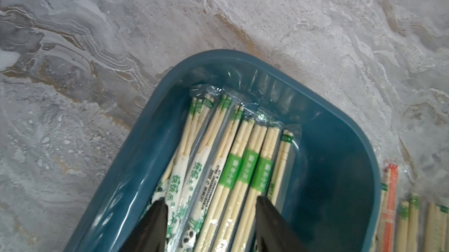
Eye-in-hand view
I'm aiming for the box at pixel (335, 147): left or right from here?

My answer: right.

